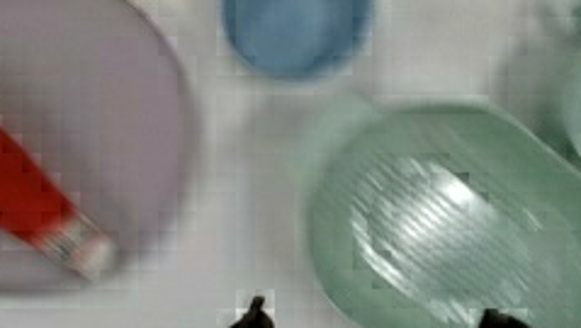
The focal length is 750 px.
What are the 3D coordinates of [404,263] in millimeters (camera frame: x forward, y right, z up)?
(565, 85, -75)

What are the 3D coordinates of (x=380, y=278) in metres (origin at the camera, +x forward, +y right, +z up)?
(0.562, 0.067, -0.085)

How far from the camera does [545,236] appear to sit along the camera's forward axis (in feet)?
1.879

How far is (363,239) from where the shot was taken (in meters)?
0.562

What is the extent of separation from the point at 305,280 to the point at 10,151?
0.775 feet

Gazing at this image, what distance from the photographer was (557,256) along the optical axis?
1.881ft

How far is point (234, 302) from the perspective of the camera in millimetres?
569

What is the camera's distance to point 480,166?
56.6 cm

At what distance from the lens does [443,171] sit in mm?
574

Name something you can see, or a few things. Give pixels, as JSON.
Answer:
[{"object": "strainer", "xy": [477, 236]}]

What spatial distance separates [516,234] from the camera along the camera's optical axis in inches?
22.57

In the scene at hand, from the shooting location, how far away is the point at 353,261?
1.824ft
